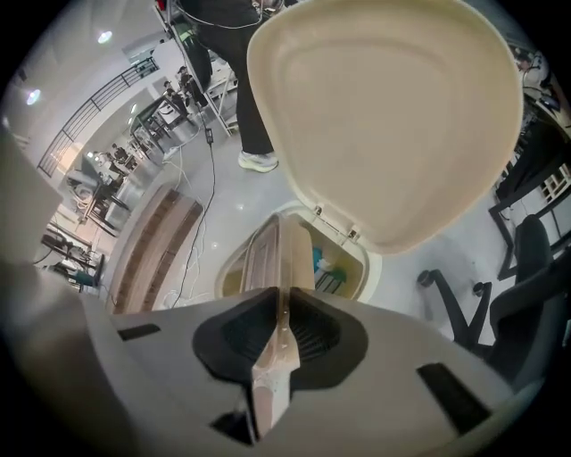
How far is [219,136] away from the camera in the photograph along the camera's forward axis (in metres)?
1.50

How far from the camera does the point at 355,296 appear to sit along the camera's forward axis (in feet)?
0.56

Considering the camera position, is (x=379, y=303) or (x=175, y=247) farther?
(x=175, y=247)

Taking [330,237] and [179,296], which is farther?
[179,296]

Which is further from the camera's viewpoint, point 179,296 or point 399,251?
point 179,296

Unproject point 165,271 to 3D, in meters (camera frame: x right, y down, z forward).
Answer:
(-0.890, 0.355, 0.775)

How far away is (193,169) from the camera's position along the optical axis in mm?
1336

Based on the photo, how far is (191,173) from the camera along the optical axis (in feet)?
4.35

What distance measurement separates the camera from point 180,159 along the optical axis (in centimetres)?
117.8

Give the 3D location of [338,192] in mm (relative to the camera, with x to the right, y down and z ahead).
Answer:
(74, -44, 178)

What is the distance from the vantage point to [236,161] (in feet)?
3.82

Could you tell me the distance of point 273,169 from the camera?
3.138 feet

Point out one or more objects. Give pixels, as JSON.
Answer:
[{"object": "trash bin", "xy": [235, 273]}, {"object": "clear plastic container", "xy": [267, 253]}]

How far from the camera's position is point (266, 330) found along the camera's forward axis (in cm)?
8.3

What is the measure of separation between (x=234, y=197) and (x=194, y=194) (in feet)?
1.78

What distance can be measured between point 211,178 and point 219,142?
2.541 feet

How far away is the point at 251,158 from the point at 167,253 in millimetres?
918

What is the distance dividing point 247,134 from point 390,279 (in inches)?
42.13
